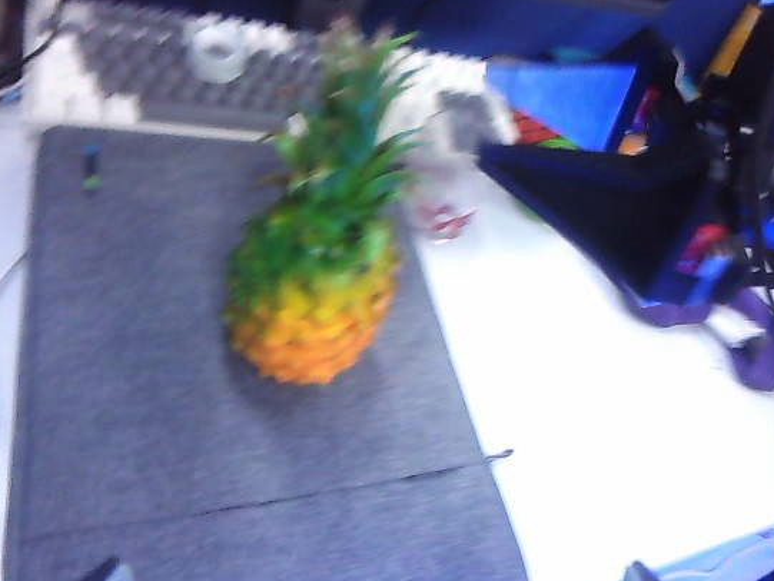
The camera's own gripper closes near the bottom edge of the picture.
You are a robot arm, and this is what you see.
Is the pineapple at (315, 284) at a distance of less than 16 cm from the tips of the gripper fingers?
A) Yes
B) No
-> B) No
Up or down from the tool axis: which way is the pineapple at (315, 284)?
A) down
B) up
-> A) down
